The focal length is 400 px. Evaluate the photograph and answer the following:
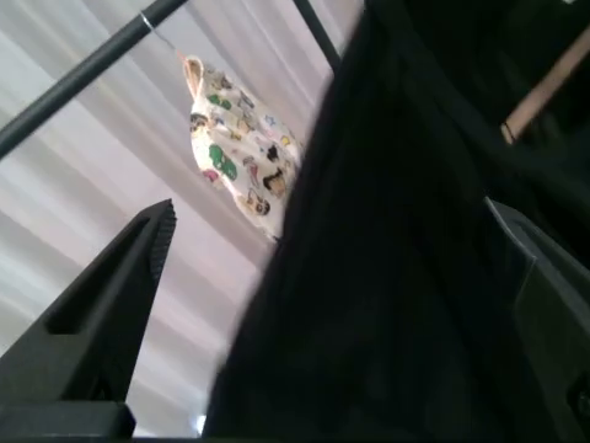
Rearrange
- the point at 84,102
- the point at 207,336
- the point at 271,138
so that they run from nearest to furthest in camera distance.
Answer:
1. the point at 271,138
2. the point at 84,102
3. the point at 207,336

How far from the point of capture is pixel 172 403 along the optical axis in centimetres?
141.9

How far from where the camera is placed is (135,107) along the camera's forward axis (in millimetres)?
1120

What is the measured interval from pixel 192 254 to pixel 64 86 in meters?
0.871

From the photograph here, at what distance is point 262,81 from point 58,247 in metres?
0.808

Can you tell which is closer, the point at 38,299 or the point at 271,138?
the point at 271,138

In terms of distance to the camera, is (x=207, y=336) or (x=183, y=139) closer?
(x=183, y=139)

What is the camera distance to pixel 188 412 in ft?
4.799

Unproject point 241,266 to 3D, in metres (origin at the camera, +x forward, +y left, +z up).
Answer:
(1.449, 0.192, -0.163)

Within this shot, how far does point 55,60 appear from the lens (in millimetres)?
992

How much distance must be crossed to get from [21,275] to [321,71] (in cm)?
114.8

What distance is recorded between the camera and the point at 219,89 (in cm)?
61.5

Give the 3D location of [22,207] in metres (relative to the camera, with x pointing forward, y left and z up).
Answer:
(1.029, 0.709, 0.037)

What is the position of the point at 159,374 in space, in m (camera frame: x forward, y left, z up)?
(1.367, 0.467, -0.529)

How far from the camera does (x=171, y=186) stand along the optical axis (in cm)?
122.8

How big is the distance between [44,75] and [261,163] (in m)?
0.748

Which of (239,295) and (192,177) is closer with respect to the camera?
(192,177)

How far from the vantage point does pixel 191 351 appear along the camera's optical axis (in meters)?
1.413

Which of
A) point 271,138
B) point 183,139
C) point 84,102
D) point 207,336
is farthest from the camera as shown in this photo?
point 207,336

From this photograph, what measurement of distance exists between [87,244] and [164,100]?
18.53 inches

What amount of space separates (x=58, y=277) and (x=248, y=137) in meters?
0.838

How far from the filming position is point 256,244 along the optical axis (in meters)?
1.463

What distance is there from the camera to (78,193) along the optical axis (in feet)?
3.580
